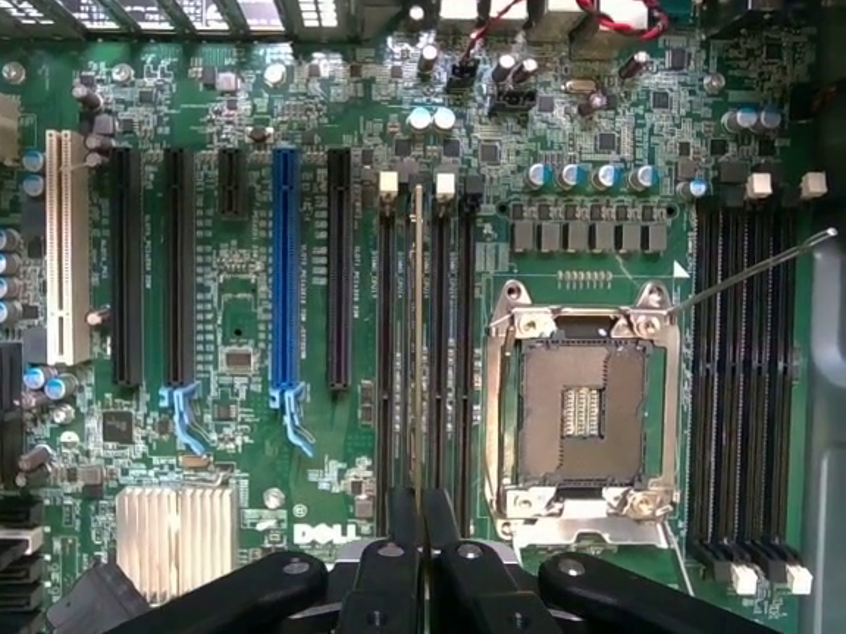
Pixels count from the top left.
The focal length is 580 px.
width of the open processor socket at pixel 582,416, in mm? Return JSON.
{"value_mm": 77}
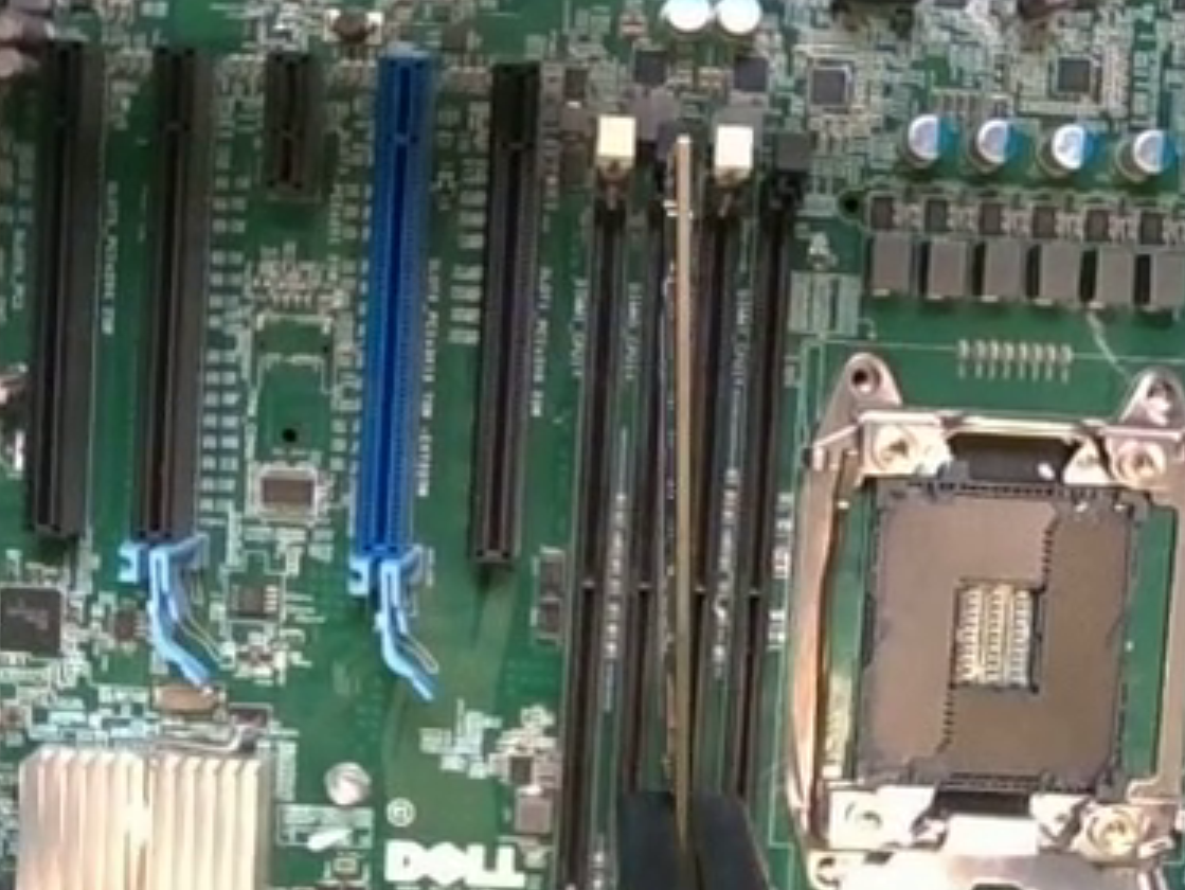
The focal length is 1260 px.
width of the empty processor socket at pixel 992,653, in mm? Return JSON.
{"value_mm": 48}
